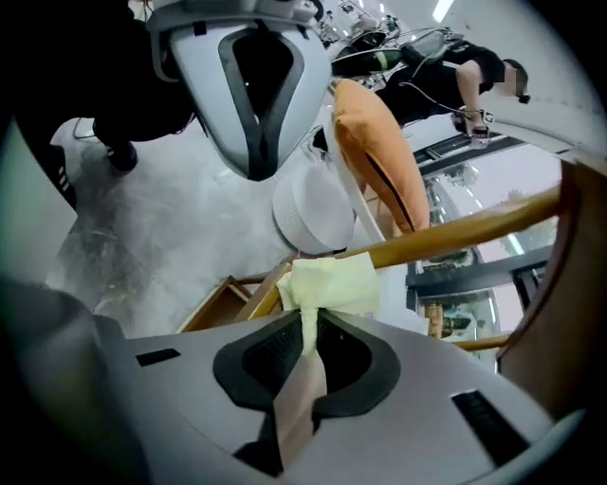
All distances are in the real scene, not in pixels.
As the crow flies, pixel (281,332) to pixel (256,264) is 51.1 cm.
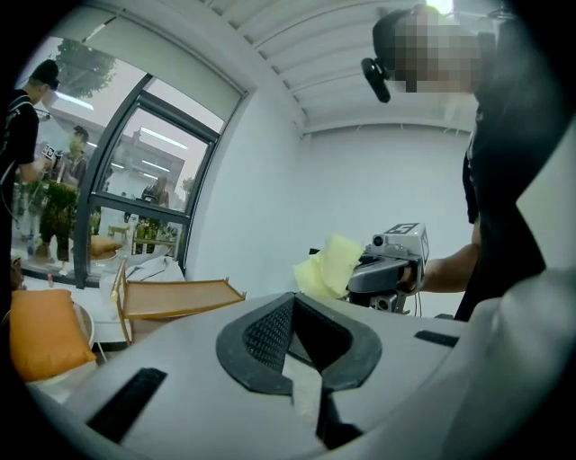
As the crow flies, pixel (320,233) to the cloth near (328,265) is 149.2 cm.
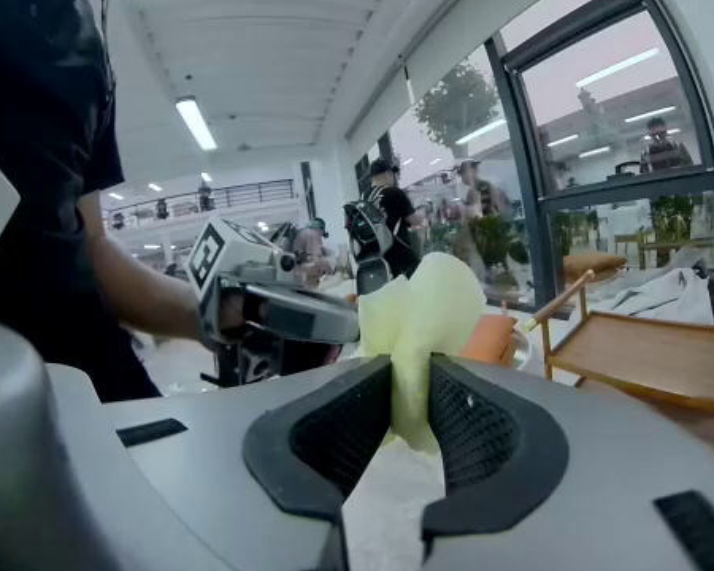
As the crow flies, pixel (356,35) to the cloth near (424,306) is 258.9 cm.
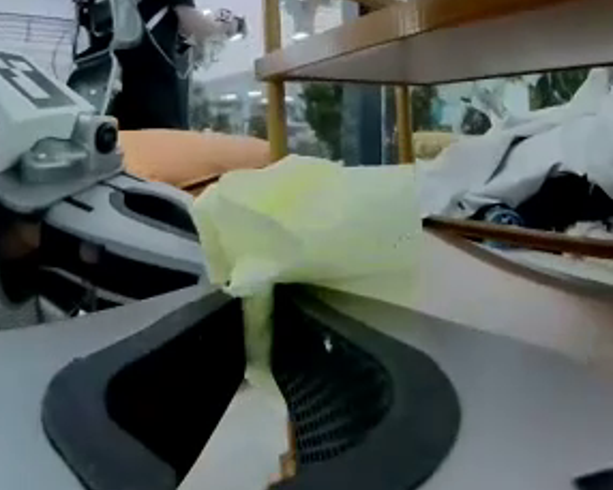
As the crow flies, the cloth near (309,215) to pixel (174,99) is 130.2 cm.
